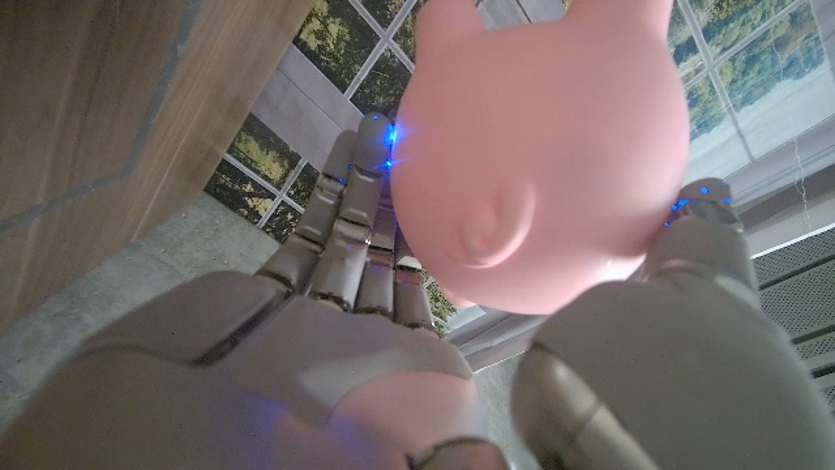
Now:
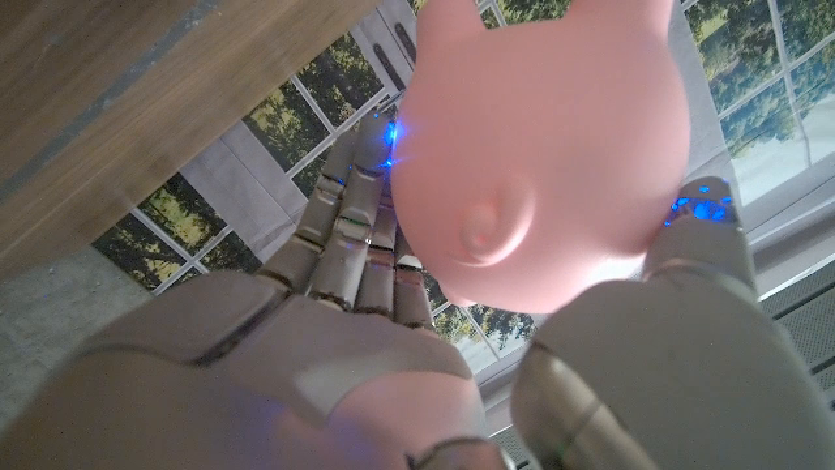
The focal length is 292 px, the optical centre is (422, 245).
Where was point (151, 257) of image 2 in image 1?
[249, 196]
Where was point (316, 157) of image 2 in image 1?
[370, 70]
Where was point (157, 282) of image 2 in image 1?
[258, 217]
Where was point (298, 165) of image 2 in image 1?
[353, 83]
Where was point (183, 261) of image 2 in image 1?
[273, 196]
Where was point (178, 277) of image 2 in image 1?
[273, 210]
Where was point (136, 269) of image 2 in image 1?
[240, 207]
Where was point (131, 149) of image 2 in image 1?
[209, 95]
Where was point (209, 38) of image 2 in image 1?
out of view
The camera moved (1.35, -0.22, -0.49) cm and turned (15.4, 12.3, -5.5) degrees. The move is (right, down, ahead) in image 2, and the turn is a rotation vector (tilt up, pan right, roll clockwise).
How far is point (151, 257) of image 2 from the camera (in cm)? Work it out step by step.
In image 1: (249, 196)
Lens distortion: small
Corrected for the turn = (249, 196) rotated by (-15.4, -12.3, 5.5) degrees = (158, 251)
Disparity in x = 158 - 151 = 7 px, too small to triangulate
Estimated depth ≈ 54.8 cm
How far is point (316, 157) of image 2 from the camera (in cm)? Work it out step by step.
In image 1: (370, 70)
Lens distortion: small, but non-square pixels can throw off triangulation
Estimated depth ≈ 51.9 cm
